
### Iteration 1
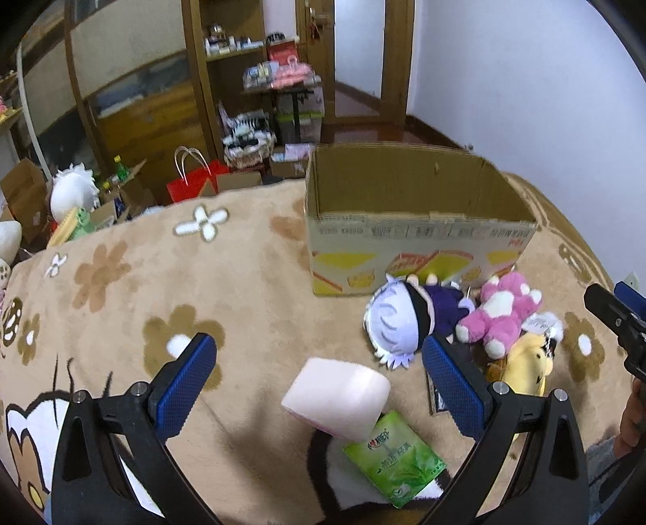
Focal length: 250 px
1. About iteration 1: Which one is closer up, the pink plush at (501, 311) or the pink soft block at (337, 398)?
the pink soft block

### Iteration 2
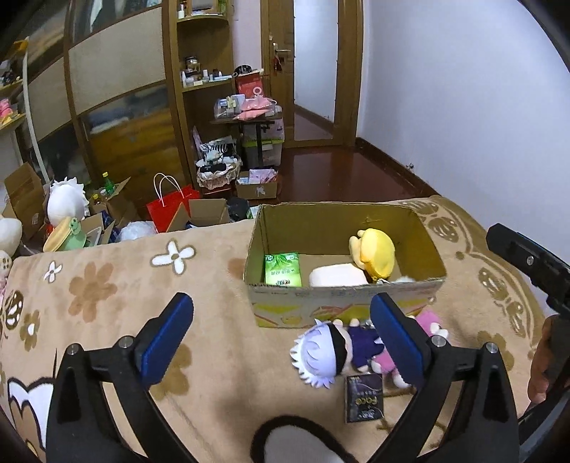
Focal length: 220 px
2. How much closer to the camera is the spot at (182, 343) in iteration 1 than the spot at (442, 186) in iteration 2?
944mm

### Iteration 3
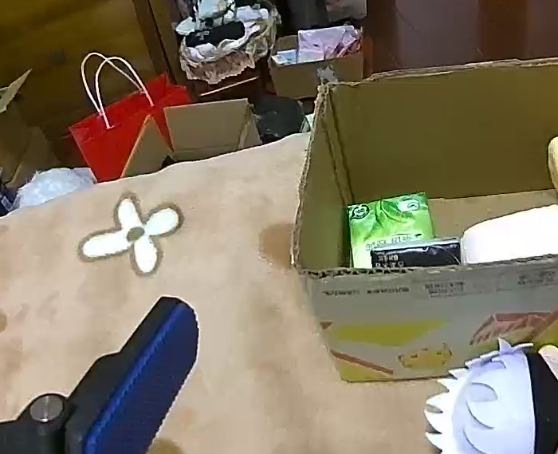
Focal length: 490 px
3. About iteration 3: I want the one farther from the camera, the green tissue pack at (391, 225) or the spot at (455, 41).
the spot at (455, 41)
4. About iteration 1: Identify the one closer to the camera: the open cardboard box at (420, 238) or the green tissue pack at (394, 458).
the green tissue pack
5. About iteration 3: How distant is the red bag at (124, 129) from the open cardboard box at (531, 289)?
772mm
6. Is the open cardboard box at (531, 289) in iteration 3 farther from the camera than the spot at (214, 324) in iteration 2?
no
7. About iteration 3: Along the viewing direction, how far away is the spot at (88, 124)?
872mm
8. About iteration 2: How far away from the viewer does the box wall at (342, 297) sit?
224mm
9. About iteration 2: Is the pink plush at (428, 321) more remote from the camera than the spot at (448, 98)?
no
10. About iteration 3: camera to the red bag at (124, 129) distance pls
830mm
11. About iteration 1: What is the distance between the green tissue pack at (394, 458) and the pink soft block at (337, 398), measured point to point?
75mm
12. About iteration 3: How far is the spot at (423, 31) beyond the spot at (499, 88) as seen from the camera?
1199mm
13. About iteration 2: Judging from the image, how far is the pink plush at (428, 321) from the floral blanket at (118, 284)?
530mm
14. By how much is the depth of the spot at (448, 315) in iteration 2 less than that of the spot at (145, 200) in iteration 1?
692mm
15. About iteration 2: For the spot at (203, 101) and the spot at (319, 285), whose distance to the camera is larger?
the spot at (203, 101)
